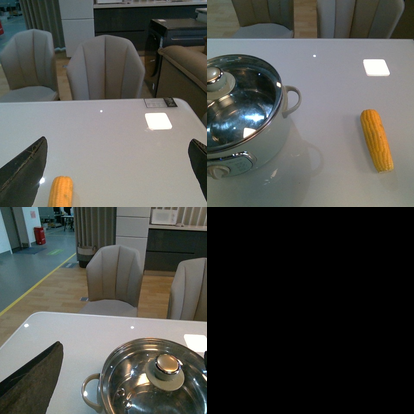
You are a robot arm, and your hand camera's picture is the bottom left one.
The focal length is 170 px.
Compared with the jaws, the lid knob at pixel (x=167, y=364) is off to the right.
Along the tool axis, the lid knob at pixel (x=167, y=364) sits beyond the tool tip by 5 inches.
